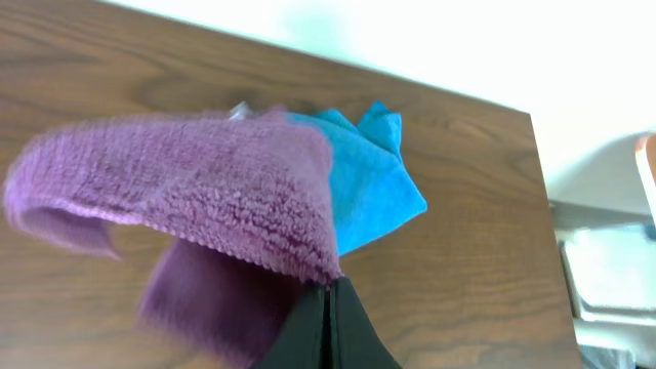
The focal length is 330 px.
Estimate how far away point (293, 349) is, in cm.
6.0
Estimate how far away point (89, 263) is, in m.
0.268
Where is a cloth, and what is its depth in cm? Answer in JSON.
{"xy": [379, 200], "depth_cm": 34.5}
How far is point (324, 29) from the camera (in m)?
0.391
